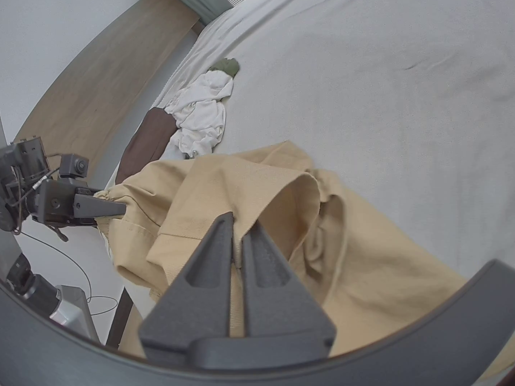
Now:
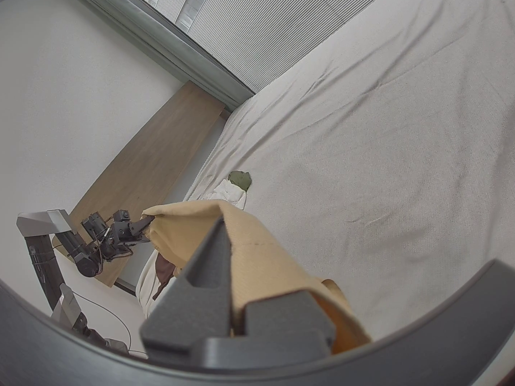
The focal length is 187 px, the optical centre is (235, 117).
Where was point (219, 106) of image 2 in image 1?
[192, 17]
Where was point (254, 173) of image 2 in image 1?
[242, 59]
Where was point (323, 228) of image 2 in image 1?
[365, 83]
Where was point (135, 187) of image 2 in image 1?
[92, 98]
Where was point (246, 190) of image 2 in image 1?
[233, 76]
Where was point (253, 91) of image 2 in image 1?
[233, 4]
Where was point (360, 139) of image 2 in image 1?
[389, 3]
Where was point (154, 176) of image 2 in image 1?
[115, 85]
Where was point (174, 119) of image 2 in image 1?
[141, 24]
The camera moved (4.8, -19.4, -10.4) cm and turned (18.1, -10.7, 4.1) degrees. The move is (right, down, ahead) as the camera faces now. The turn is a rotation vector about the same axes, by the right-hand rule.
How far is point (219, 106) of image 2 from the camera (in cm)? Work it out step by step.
Match in image 1: (192, 17)
Lens distortion: too large to triangulate
Estimated depth ~ 158.0 cm
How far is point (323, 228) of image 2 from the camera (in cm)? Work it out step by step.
Match in image 1: (365, 83)
Lens distortion: too large to triangulate
Estimated depth ~ 28.7 cm
